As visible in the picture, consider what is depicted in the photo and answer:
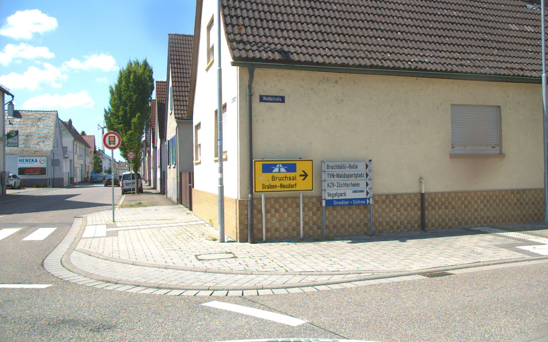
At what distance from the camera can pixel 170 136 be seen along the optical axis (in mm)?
27315

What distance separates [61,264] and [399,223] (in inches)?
297

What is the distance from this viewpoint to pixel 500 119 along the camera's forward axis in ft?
41.0

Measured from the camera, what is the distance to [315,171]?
1046 centimetres

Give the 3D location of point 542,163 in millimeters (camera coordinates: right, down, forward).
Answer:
(7351, -136, 12827)

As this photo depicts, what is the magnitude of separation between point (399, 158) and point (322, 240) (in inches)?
115

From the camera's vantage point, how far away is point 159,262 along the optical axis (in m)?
8.19

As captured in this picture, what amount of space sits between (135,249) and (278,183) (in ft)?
10.8

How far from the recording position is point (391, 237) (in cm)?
1058

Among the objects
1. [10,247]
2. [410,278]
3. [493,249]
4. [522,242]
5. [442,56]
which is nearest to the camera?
[410,278]

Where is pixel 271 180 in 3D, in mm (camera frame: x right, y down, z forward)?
(-156, 253, 10092)

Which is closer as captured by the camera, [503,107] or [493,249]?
[493,249]

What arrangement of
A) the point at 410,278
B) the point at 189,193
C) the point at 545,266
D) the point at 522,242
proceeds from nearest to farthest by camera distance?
1. the point at 410,278
2. the point at 545,266
3. the point at 522,242
4. the point at 189,193

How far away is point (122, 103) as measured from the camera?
116ft

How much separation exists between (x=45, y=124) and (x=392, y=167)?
57397mm

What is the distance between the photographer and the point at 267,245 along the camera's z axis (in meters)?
9.60

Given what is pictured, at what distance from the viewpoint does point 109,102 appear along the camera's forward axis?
3605 cm

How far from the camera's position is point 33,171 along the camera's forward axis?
55.1m

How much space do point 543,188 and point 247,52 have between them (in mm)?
8959

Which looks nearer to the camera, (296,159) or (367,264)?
(367,264)

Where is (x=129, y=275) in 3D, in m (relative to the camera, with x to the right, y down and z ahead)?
(-2.40, 1.65, 7.41)

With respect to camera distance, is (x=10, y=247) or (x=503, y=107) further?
(x=503, y=107)

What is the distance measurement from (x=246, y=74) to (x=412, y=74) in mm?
4035
